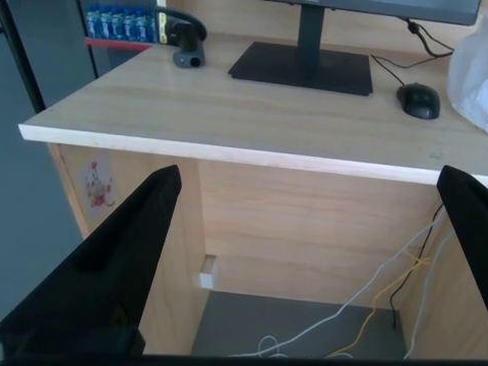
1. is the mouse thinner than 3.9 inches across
Yes.
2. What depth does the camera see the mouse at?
~18.2 inches.
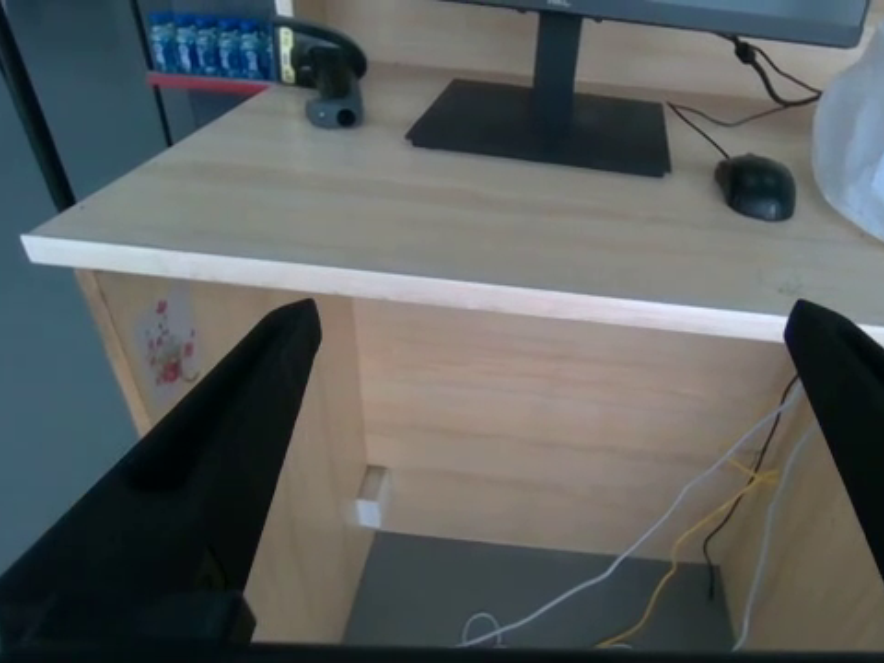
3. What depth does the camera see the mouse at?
~17.9 inches.
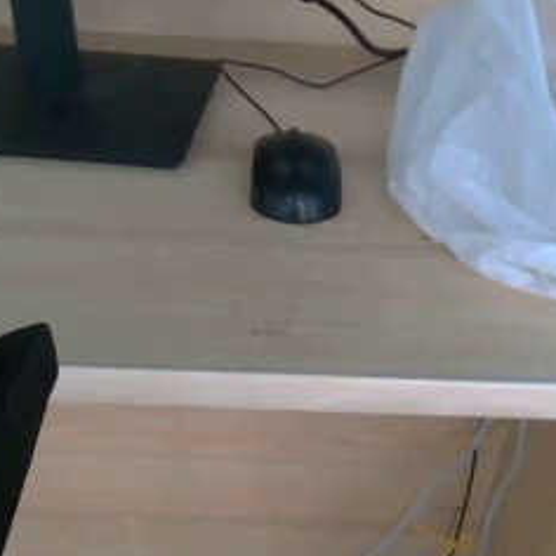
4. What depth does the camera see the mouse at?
~16.5 inches.
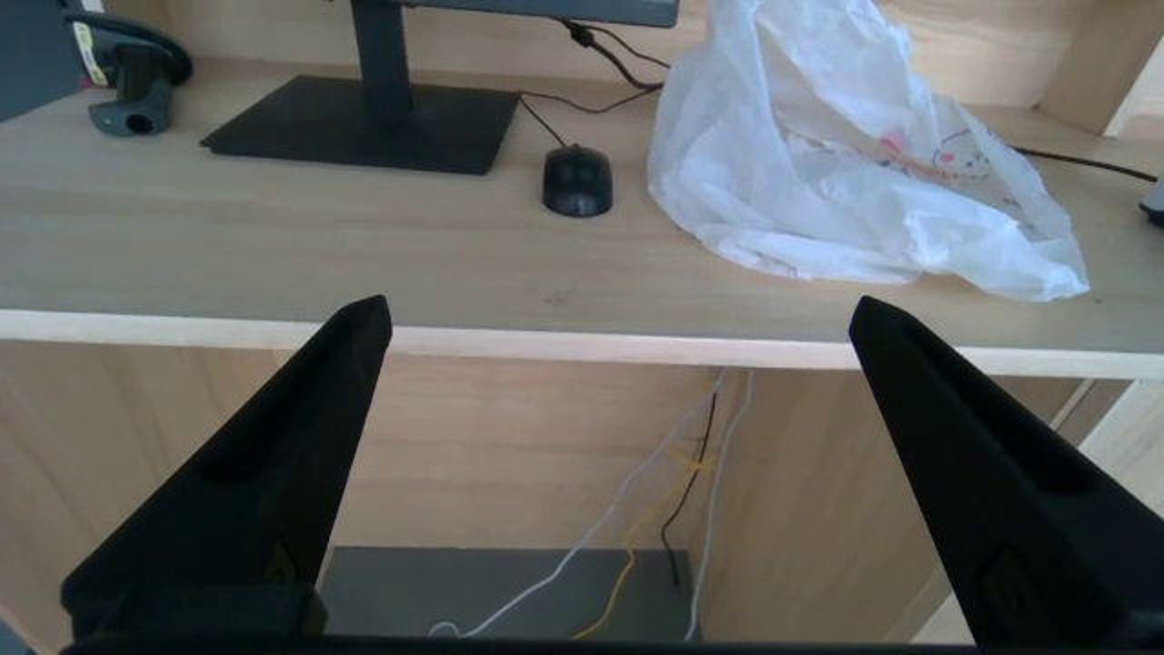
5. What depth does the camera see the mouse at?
~16.4 inches.
